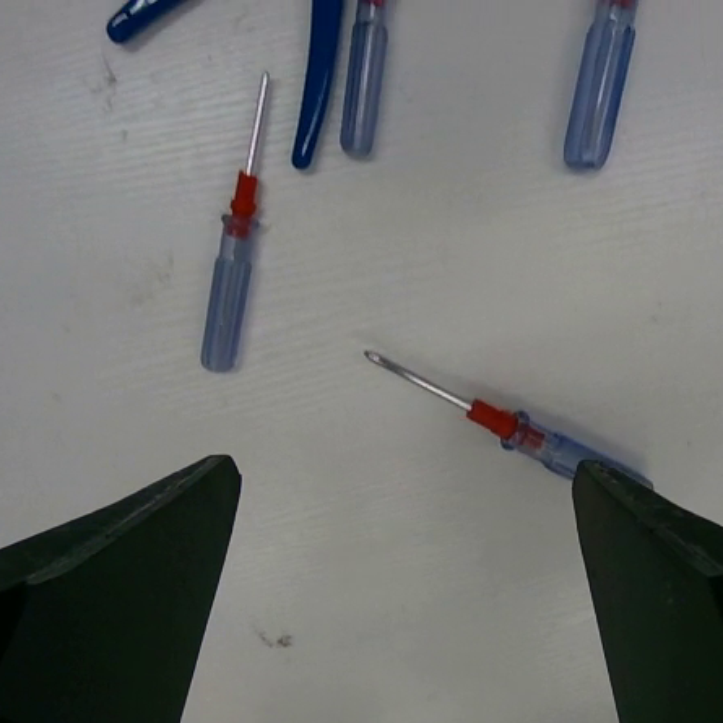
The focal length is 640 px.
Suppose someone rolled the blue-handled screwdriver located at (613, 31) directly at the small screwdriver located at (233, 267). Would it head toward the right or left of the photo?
left
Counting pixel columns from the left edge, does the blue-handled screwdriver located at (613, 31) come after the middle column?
yes
